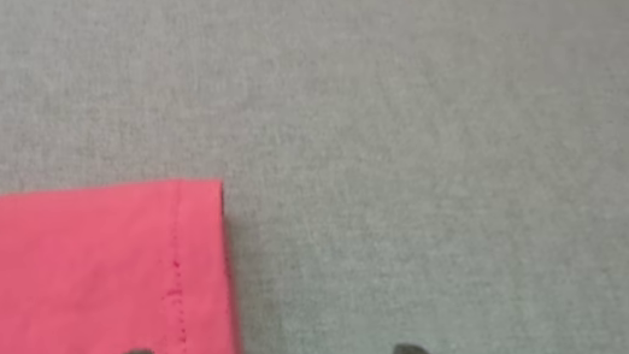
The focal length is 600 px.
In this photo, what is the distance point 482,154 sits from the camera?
0.215 meters

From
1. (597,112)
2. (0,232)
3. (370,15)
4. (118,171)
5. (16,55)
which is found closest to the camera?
(0,232)

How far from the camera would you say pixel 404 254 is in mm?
183

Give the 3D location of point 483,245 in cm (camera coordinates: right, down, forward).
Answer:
(5.2, 2.1, 18.9)

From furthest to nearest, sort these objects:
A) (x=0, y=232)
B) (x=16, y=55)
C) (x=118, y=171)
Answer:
(x=16, y=55) > (x=118, y=171) > (x=0, y=232)

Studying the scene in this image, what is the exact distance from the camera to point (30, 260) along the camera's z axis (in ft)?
0.501

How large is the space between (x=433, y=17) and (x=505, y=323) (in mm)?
142

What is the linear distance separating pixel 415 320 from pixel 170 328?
70mm

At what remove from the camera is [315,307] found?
16.6 centimetres

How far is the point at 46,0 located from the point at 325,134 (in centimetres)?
12.8

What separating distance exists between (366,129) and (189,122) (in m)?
0.061

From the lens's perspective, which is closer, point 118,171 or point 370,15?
point 118,171

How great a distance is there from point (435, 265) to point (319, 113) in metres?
0.070

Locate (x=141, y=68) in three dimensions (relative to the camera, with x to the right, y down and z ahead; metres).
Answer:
(-0.063, -0.038, 0.224)

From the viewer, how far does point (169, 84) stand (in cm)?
21.9

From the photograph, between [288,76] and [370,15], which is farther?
[370,15]

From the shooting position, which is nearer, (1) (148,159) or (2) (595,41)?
(1) (148,159)

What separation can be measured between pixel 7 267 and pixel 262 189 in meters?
0.079

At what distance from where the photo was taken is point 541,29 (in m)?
0.273

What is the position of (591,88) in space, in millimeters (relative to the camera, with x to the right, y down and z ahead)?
(105, -32, 250)

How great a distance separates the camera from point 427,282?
17.7cm

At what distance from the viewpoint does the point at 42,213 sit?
16.5 centimetres

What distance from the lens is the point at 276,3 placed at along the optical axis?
0.861 ft
